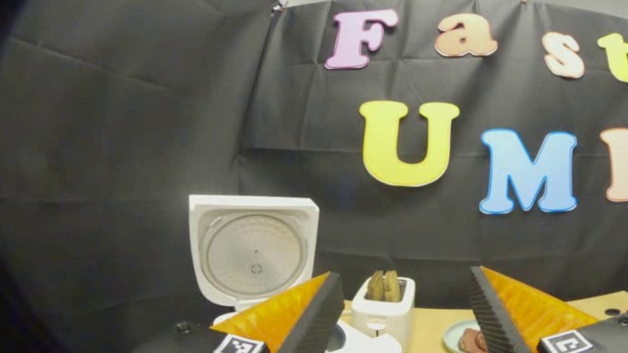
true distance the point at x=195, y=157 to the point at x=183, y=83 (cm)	30.8
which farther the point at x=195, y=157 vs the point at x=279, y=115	point at x=279, y=115
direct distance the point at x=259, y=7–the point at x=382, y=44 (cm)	70.0
